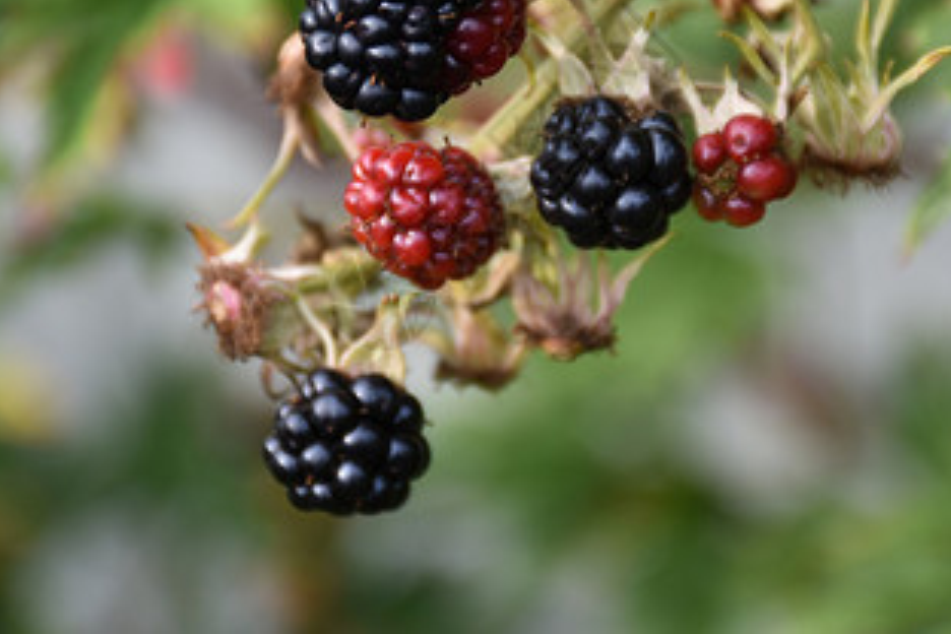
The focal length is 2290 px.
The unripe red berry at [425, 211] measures 0.016 meters across.
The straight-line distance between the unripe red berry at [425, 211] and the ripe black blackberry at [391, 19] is 0.021 meters.
